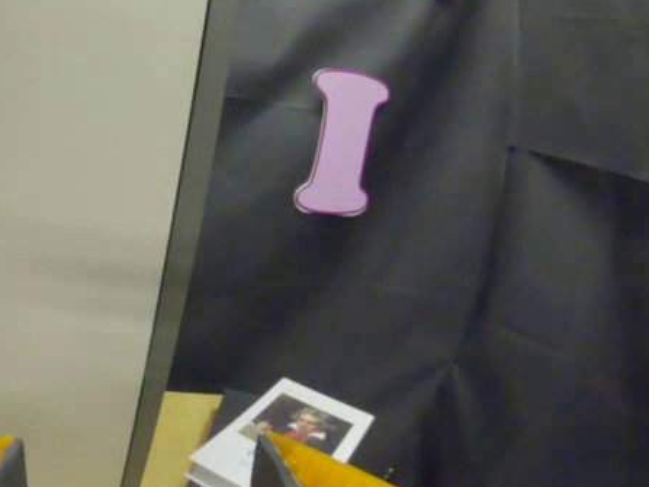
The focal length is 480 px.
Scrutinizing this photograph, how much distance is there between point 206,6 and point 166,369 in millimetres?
247

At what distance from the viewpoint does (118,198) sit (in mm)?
218

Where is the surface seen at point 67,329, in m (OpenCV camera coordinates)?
(-0.144, 0.057, 0.230)

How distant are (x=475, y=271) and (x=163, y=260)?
0.88 metres

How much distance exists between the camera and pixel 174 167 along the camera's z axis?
227mm

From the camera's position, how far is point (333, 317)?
3.181 ft

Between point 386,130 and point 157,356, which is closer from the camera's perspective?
point 157,356

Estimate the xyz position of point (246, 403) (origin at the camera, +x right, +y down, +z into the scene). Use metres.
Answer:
(-0.111, 0.288, 0.699)

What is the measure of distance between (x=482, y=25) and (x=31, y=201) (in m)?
0.91

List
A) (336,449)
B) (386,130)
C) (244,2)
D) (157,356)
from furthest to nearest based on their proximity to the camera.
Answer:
(386,130) > (244,2) > (336,449) > (157,356)

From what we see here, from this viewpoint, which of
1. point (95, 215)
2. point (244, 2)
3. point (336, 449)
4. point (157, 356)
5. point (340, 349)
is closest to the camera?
point (95, 215)

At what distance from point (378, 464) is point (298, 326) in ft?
2.00

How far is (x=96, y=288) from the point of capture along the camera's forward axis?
23.0 cm

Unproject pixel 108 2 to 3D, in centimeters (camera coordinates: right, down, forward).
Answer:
(-9.0, -13.4, 17.8)

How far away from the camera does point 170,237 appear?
0.24 metres

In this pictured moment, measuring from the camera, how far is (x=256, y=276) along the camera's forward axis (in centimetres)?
87.8

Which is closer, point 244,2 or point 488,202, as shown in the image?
point 244,2

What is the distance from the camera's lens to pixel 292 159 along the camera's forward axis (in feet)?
2.65

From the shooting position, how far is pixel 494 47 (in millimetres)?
828

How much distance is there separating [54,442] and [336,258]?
698 mm

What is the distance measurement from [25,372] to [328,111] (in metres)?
0.69

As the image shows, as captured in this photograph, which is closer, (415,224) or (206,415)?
(206,415)

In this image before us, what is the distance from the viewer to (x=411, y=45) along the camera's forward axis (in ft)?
2.59
